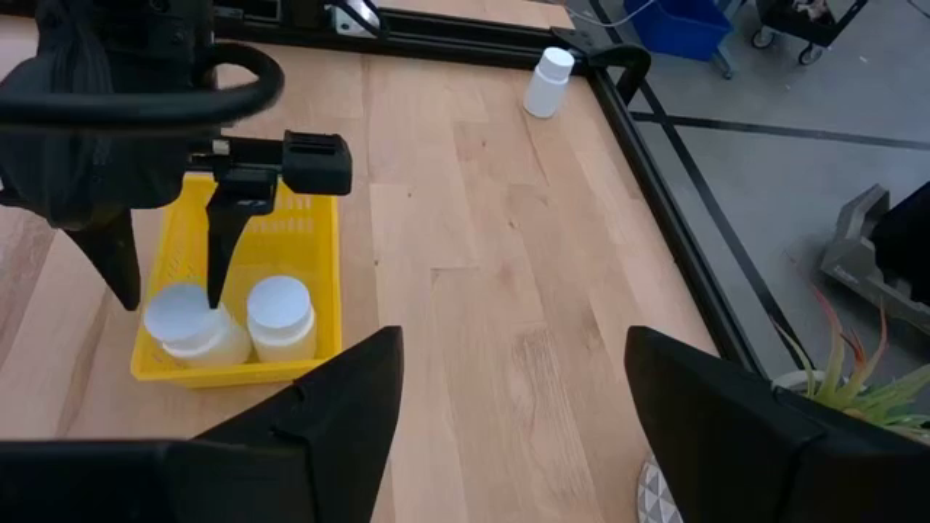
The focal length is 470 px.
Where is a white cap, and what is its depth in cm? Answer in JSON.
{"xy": [279, 307], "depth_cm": 27.8}
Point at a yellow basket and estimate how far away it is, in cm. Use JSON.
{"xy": [288, 241], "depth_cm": 38.4}
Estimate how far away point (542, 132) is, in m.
0.549
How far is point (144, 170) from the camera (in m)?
0.174
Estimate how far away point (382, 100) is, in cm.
51.7
